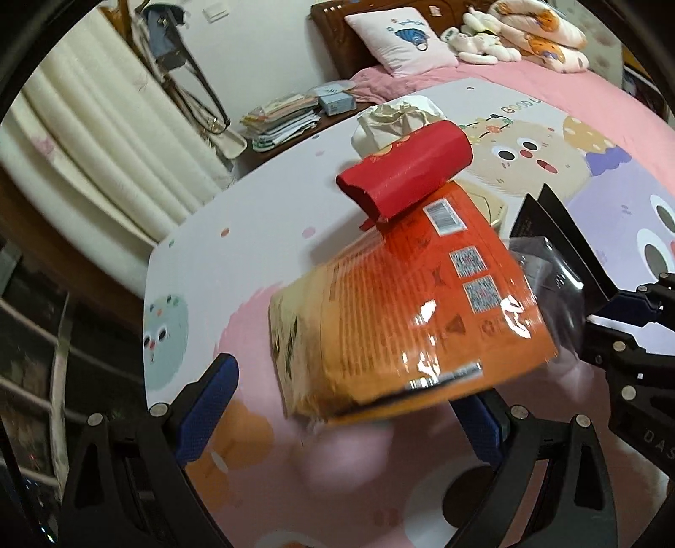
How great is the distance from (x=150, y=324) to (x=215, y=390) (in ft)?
0.753

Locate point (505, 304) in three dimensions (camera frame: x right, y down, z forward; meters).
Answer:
(0.064, 0.007, 0.084)

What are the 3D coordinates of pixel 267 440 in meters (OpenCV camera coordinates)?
(-0.044, 0.100, 0.142)

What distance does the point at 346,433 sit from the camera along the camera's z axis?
0.131 m

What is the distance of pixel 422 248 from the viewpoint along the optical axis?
0.113 m

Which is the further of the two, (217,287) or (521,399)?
(217,287)

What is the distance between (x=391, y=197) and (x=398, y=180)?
0.012 meters

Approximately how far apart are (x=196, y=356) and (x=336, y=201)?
0.187 m

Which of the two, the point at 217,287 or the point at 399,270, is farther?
the point at 217,287

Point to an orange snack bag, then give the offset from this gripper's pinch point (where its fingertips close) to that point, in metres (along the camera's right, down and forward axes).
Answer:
(404, 312), offset (0.026, -0.024, -0.033)

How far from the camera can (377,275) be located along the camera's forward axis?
0.384 feet

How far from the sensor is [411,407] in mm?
80

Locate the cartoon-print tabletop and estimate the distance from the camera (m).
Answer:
(252,210), 0.274 m

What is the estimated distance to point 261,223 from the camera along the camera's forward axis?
0.255m

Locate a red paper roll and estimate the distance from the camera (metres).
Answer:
(404, 173), 0.130 metres

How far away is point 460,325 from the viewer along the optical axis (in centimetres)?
8.7

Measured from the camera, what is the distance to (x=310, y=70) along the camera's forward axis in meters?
0.861

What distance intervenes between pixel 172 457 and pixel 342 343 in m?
0.075

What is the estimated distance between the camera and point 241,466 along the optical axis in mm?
136

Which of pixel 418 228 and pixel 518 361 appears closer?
pixel 518 361
